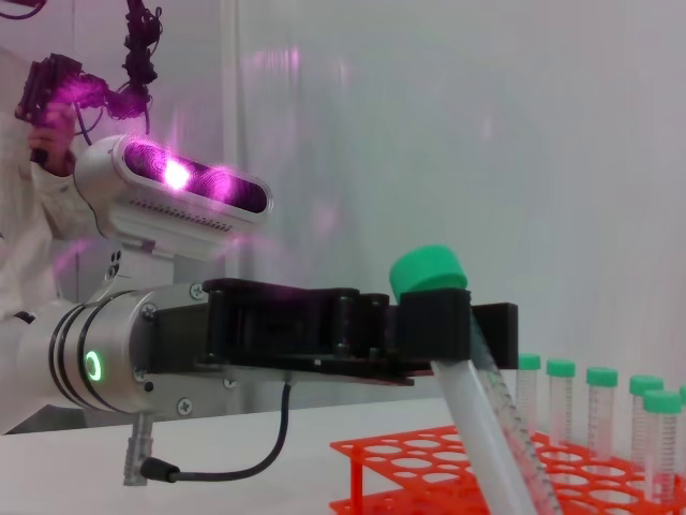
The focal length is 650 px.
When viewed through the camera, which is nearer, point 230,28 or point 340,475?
point 340,475

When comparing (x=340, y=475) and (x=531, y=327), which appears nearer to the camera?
(x=340, y=475)

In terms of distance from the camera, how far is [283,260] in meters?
1.480

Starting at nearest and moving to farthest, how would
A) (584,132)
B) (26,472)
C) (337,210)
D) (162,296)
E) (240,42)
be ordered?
(162,296), (26,472), (584,132), (337,210), (240,42)

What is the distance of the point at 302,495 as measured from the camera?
0.531 meters

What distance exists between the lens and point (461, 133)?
0.921 m

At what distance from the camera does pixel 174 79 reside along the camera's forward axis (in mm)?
1771

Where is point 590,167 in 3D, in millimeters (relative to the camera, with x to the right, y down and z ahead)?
(264, -100, 719)

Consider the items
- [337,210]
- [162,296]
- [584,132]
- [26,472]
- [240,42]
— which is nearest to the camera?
[162,296]

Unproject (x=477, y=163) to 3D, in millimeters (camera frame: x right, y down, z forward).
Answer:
(174, -130, 888)

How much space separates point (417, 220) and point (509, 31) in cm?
30.1

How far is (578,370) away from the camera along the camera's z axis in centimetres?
72.2

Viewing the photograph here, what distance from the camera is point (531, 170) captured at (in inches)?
31.45

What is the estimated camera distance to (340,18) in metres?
1.246

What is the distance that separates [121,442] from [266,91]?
1099 mm

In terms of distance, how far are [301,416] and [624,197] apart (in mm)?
429

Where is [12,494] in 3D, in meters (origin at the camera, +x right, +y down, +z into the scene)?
(-0.262, 0.182, 0.508)

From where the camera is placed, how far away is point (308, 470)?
0.586 metres

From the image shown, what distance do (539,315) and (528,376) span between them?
24.2 cm

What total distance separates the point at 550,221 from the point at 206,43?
1293 millimetres

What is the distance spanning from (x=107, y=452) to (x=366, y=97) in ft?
2.505

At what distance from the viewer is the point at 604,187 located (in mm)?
701
